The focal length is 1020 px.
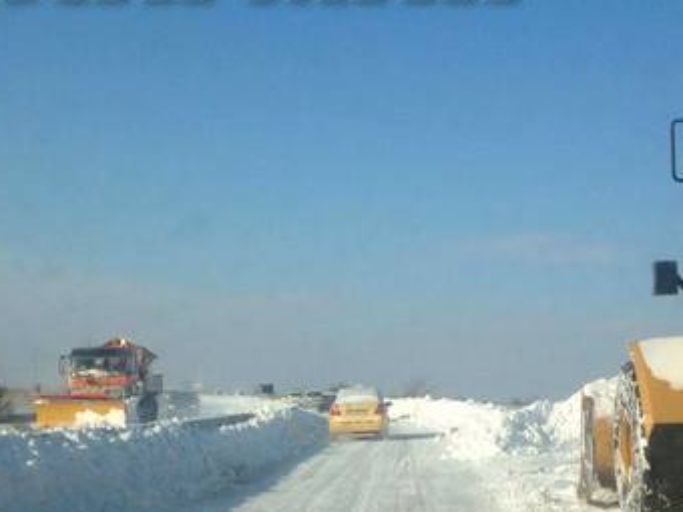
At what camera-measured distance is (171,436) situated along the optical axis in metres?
17.1

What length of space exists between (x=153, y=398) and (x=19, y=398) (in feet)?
126

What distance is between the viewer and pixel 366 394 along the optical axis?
1210 inches

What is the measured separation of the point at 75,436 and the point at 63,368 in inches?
886

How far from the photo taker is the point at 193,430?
19.2 metres

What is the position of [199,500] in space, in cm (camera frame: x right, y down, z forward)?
(-187, 325, 1350)

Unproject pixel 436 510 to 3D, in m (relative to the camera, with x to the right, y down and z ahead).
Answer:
(1.11, 2.97, 11.69)

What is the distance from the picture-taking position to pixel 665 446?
881cm

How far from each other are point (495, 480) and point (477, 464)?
3.84 metres

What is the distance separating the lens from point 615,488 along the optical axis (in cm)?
1086

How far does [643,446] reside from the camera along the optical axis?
8.90 m

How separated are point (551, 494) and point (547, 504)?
1166 millimetres

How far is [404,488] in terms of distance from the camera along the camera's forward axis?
14426 mm

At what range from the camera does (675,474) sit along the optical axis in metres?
8.80

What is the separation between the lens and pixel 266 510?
39.1 feet

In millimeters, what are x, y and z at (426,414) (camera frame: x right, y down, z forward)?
(4136, 7680, 48787)

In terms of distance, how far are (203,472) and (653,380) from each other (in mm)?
9218
